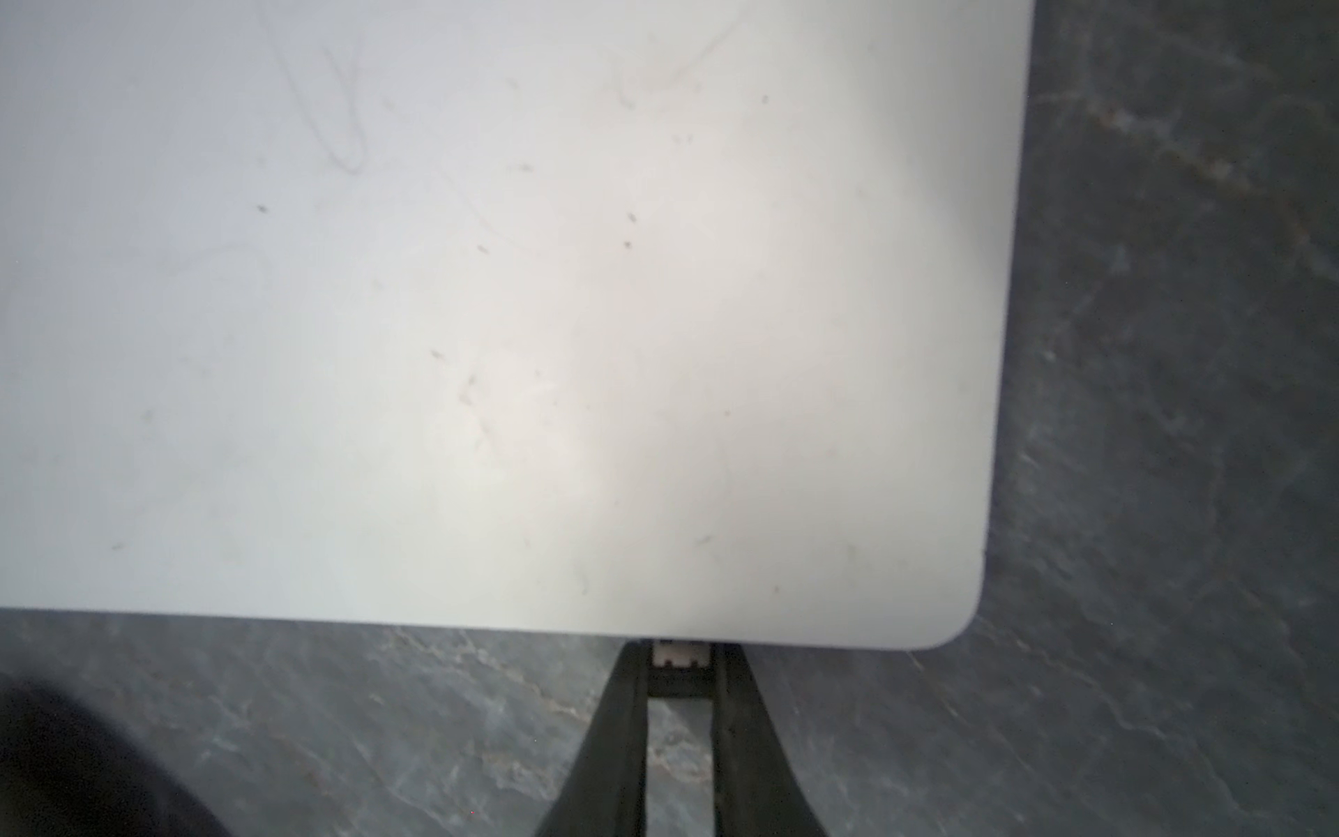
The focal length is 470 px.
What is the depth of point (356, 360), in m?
0.08
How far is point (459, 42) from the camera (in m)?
0.07
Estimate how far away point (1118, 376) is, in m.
0.08
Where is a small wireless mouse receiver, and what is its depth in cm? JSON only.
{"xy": [681, 654], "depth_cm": 9.0}
